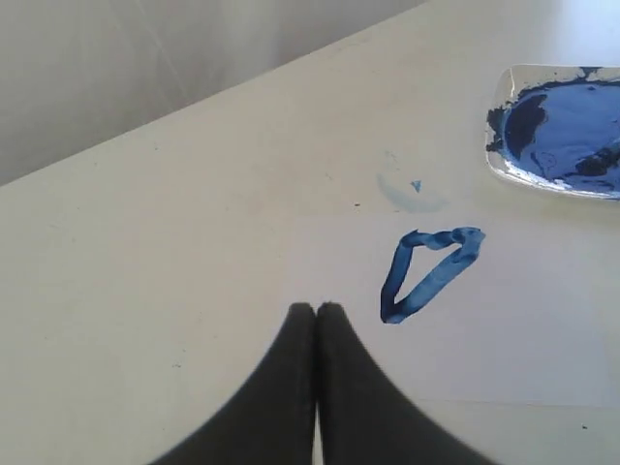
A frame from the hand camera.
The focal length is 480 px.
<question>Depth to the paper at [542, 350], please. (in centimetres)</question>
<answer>About 41.0cm</answer>
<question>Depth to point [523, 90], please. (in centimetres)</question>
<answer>About 63.8cm</answer>
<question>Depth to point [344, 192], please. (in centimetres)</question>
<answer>About 59.6cm</answer>
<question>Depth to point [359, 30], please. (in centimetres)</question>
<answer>About 89.1cm</answer>
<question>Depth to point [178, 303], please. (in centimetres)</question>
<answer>About 52.7cm</answer>
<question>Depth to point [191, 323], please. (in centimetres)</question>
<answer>About 50.6cm</answer>
